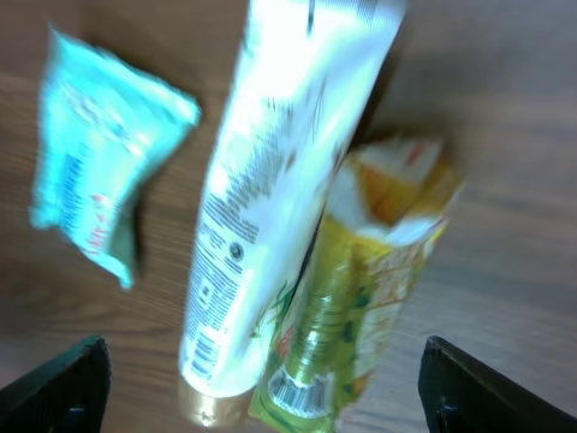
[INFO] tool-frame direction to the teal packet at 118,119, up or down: up
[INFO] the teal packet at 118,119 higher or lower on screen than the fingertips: higher
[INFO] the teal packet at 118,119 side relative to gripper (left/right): left
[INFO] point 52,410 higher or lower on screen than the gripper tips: lower
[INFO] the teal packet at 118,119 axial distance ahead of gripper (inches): 4.6
